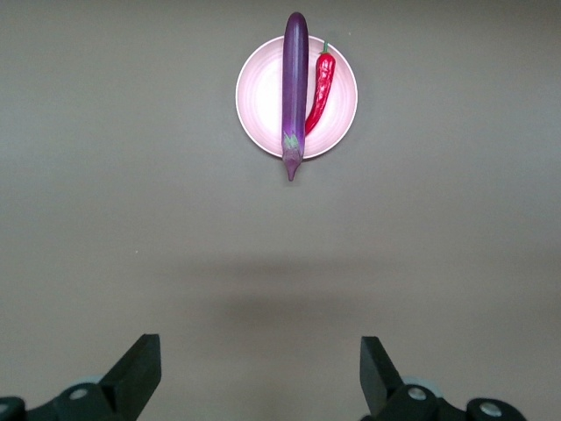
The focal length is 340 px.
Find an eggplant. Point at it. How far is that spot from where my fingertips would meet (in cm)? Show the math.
Where the fingertips would meet: pixel (261, 342), depth ≈ 16.4 cm
Eggplant: pixel (296, 43), depth ≈ 49.8 cm
Ahead = object depth - fingertip depth = 49.8 - 16.4 = 33.4 cm
Right of the fingertips ≈ 3.0 cm
Down from the fingertips ≈ -31.4 cm
Total distance = √(ahead² + right² + down²) = √(33.4² + 3.0² + (-31.4)²) = 45.9 cm
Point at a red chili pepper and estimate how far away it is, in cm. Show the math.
Location: (326, 60)
Opposite edges: (314, 126), (328, 52)
Apparent span = √((328 - 314)² + (126 - 52)²) = 75 px
Actual span ≈ 11.7 cm
Depth = focal length × actual span / apparent span = 340 × 11.7 / 75 = 53.0 cm
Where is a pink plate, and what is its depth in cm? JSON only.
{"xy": [259, 81], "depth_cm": 56.0}
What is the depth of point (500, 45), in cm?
56.3
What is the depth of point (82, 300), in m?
0.606
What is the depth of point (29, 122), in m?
0.577
